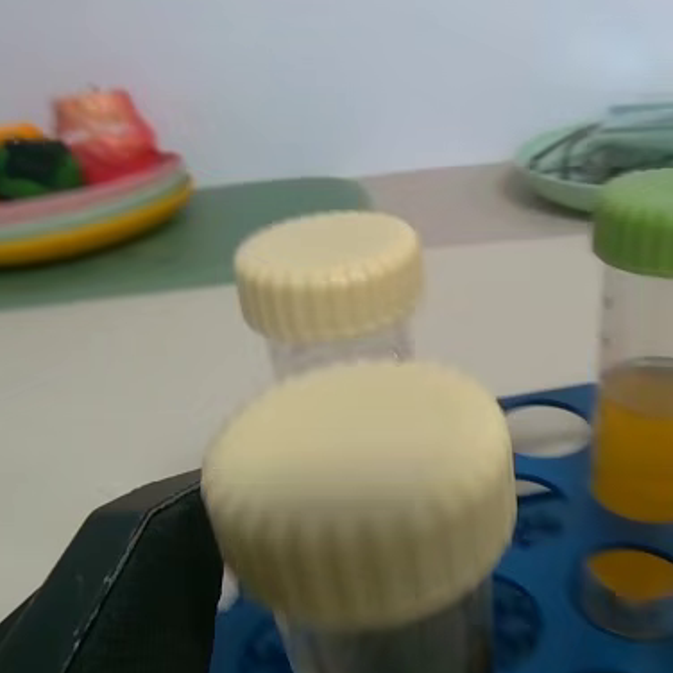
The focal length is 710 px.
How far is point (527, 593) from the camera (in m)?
0.15
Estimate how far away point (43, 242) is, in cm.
44.3
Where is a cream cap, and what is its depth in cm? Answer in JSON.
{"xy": [357, 491], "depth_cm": 6.8}
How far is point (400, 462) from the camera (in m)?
0.07
